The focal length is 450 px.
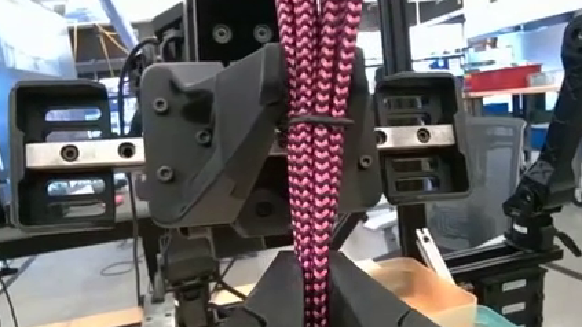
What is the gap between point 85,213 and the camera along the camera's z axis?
16.6cm

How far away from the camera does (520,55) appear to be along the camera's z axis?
507.8cm

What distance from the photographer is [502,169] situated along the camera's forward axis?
6.427 ft

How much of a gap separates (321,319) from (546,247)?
83.1cm

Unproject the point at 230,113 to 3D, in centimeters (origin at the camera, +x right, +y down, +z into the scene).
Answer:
(-1.7, -1.4, 12.2)

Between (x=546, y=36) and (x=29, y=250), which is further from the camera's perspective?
(x=546, y=36)

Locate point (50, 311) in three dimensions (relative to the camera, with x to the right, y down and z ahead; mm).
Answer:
(-1525, 935, 2676)

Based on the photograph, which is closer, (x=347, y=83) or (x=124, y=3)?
(x=347, y=83)

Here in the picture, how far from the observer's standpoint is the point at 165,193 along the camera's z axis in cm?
15.1

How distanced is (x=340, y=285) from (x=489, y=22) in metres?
5.837

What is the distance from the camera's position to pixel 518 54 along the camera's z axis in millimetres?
5085

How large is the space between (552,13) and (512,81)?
1487 mm

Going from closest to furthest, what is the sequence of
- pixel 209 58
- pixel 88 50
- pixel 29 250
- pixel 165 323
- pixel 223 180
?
pixel 223 180
pixel 209 58
pixel 165 323
pixel 29 250
pixel 88 50

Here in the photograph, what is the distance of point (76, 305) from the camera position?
2732mm

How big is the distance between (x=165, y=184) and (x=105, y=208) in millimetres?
35

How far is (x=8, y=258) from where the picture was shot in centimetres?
89.1

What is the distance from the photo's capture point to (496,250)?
832mm

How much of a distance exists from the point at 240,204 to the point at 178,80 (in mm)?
49

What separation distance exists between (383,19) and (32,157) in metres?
0.604

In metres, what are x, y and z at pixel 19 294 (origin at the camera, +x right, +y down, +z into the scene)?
(-1.926, 0.931, 2.993)

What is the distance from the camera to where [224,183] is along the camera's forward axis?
0.133 meters

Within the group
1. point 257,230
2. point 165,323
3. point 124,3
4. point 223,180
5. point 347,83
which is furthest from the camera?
point 124,3
